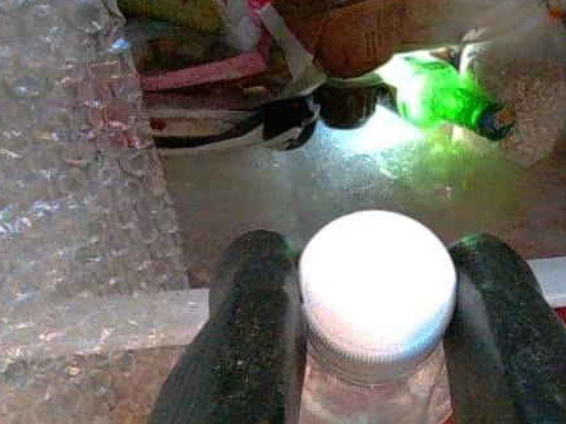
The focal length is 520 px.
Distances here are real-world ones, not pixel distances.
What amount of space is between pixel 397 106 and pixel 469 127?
0.082 m

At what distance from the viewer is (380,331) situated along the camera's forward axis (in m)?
0.081

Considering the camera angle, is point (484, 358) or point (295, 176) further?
point (295, 176)

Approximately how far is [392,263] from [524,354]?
0.029m

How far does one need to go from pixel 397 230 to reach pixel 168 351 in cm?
14.5

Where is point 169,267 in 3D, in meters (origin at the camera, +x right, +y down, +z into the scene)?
(-0.044, 0.022, 0.206)

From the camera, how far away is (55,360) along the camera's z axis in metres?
0.176

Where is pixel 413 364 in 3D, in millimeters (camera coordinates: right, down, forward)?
(22, 26, 84)

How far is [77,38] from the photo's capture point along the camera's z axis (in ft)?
0.535

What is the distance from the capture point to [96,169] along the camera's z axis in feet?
0.580

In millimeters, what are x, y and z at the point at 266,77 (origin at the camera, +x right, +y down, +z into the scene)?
(-13, -113, 446)

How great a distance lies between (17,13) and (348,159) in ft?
1.101

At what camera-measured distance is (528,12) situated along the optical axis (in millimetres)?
458

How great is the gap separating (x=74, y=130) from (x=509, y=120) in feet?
1.213

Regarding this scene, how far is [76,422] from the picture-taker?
0.596 feet

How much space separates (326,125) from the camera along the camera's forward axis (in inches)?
20.52

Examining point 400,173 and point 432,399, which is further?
point 400,173

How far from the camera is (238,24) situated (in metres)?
0.466

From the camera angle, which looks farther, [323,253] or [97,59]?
[97,59]

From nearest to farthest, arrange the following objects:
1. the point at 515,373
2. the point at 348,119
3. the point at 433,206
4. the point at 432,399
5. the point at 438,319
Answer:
the point at 515,373
the point at 438,319
the point at 432,399
the point at 433,206
the point at 348,119

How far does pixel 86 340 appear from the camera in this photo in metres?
0.183

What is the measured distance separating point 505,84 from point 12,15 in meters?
0.394

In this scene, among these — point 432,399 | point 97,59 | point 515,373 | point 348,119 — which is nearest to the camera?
point 515,373
